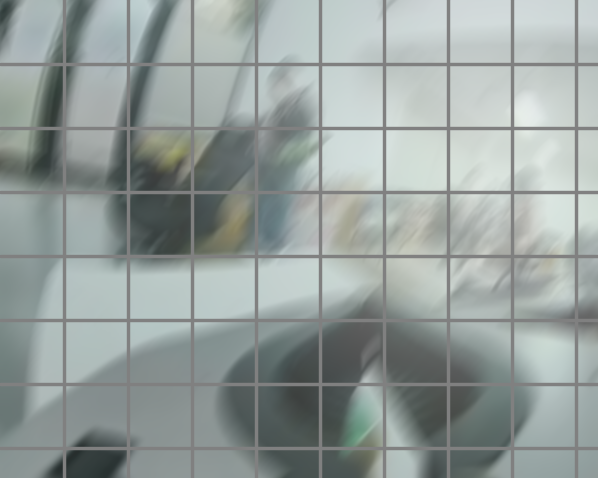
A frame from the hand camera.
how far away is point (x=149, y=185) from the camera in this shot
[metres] That's 1.63 m.
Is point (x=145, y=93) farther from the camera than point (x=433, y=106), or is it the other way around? It would be point (x=433, y=106).
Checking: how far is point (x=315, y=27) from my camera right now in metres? 2.21 m.
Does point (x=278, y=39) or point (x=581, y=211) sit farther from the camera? point (x=581, y=211)
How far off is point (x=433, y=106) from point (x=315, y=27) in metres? It's about 2.58 m.
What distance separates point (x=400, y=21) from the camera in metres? It's about 1.87 m away.
